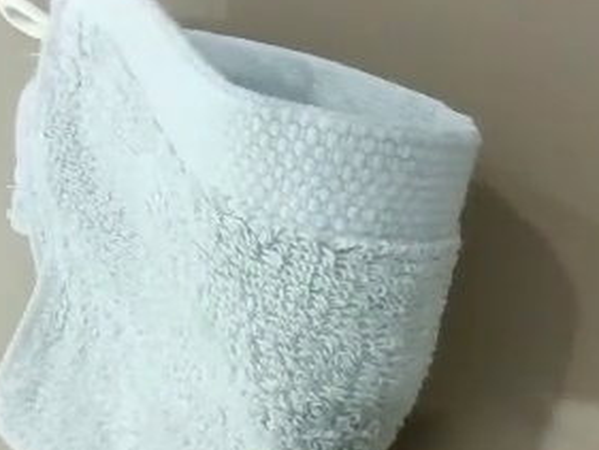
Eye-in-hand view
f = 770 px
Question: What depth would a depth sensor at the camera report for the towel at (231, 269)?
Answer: 12.1 cm

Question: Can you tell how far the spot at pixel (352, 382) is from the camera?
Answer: 12.0 cm

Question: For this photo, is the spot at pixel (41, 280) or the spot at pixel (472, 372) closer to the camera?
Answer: the spot at pixel (472, 372)

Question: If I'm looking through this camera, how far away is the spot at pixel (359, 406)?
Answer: 12.0 cm

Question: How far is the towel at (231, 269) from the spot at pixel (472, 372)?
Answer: 7.8 cm

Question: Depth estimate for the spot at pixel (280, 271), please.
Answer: 11.7 cm

